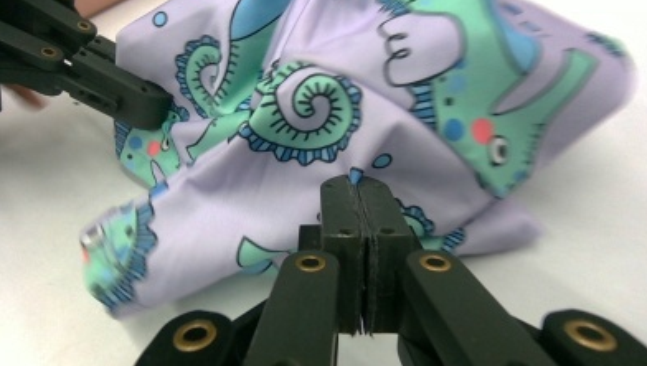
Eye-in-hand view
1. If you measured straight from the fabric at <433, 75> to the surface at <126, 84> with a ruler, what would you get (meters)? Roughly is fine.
Straight line: 0.12 meters.
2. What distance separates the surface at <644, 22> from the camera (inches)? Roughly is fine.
I'd estimate 8 inches.
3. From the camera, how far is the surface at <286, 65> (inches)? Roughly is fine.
I'd say 4 inches.
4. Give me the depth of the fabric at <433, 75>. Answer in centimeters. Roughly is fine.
The depth is 11 centimeters.
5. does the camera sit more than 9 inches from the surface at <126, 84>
No
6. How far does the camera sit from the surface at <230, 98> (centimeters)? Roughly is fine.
It's 14 centimeters away.
